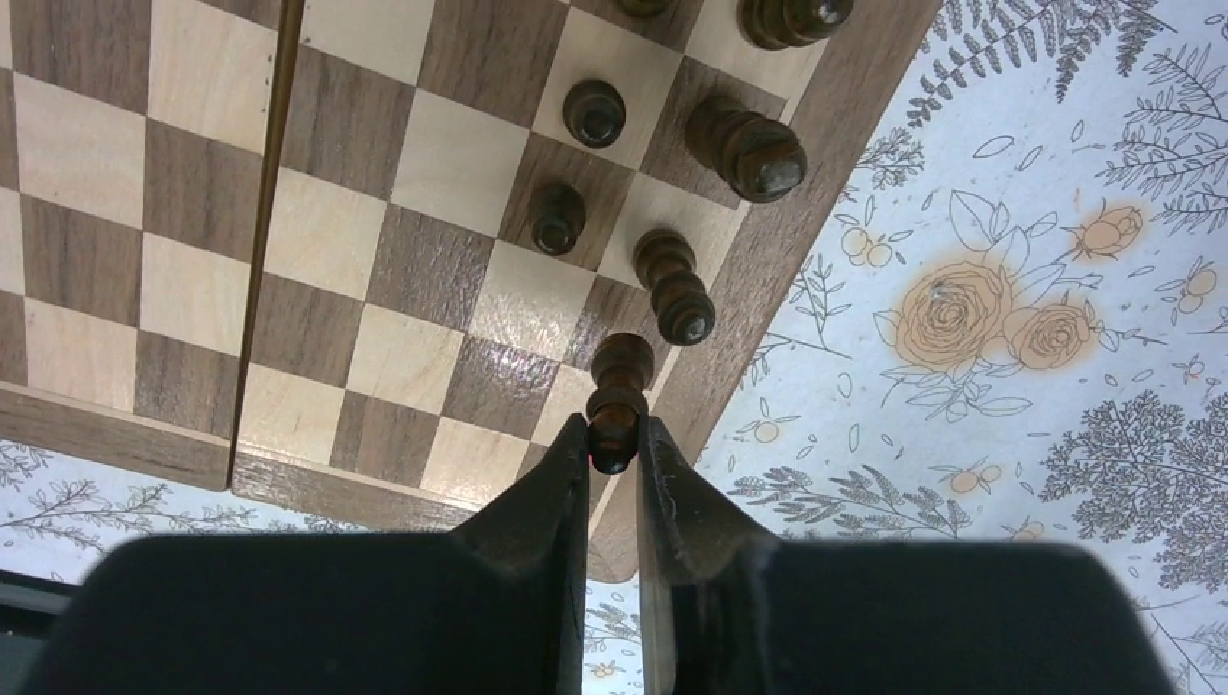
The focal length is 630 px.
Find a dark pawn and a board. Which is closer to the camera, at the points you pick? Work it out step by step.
Dark pawn: at (684, 310), depth ≈ 13.6 cm
Board: at (427, 332), depth ≈ 18.4 cm
Depths: 13.6 < 18.4
Answer: dark pawn
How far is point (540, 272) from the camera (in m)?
0.179
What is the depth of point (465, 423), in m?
0.200
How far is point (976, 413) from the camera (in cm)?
23.9
